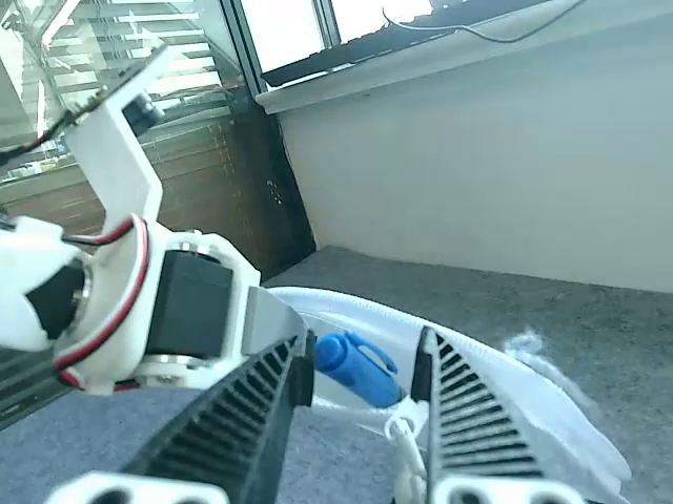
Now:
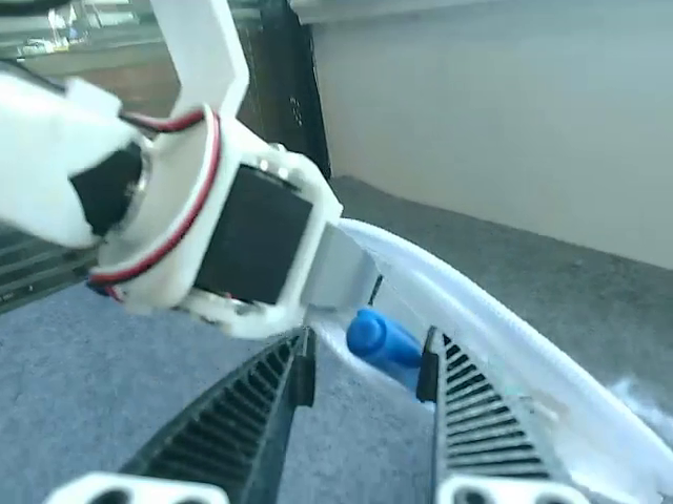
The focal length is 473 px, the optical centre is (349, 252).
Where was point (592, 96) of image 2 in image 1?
[538, 141]
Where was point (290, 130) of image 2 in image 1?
[272, 210]
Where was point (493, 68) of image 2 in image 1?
[445, 129]
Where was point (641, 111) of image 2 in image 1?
[585, 148]
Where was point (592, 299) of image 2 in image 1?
[577, 330]
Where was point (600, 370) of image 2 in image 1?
[594, 399]
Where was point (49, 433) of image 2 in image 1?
out of view
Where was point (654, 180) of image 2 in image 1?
[612, 208]
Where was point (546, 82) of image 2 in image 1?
[494, 135]
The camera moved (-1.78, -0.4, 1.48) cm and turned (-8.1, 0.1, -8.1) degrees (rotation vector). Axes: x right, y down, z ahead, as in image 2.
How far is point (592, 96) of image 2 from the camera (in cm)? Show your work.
Same point in image 1: (538, 141)
Lens distortion: small
With the camera's turn undone = (538, 141) rotated by (8.1, -0.1, 8.1) degrees = (564, 97)
Parallax in x = 564 − 592 = -28 px
Pixels from centre = 564 − 349 = 215 px
Depth = (focal length × move right − pixels from centre × move ahead) ÷ parallax = (473 × (-1.78) − 215 × 1.48) ÷ (-28) = (-841.94 − 318.2) ÷ (-28) = -1160.14 ÷ (-28) = 41.4 cm
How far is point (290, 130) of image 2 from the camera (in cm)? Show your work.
Same point in image 1: (272, 210)
Lens distortion: small
With the camera's turn undone = (272, 210) rotated by (8.1, -0.1, 8.1) degrees = (281, 131)
Parallax in x = 281 − 290 = -9 px, too small to triangulate
Depth by eye ≈ 72.1 cm
